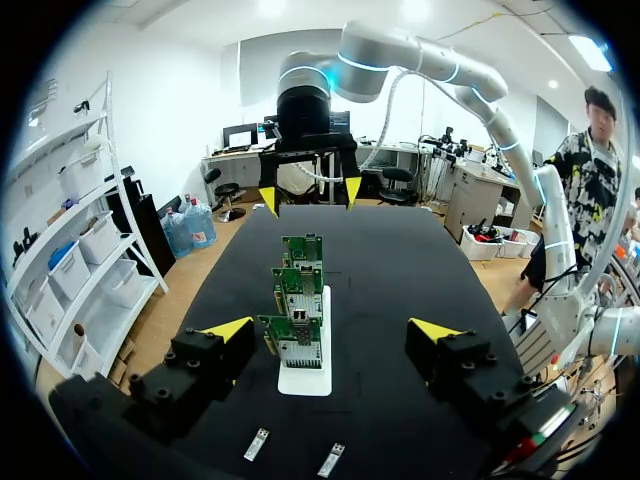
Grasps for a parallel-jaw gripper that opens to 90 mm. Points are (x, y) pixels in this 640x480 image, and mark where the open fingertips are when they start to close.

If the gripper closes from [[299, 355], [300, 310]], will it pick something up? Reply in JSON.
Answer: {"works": true}

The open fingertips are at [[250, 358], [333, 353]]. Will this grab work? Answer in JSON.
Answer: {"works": false, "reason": "misses"}

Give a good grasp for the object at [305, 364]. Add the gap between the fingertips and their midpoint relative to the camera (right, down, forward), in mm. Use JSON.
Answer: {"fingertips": [[254, 330], [330, 331]], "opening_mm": 86, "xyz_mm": [-42, 96, 214]}

